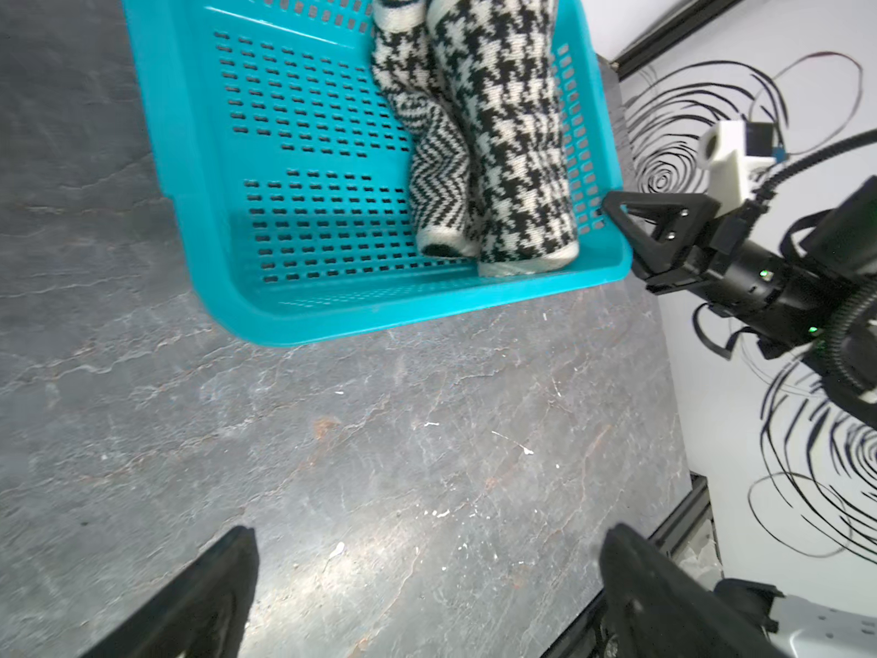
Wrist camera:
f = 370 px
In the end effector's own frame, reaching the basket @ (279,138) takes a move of 108 millimeters to the left, 84 millimeters up and 236 millimeters forward.
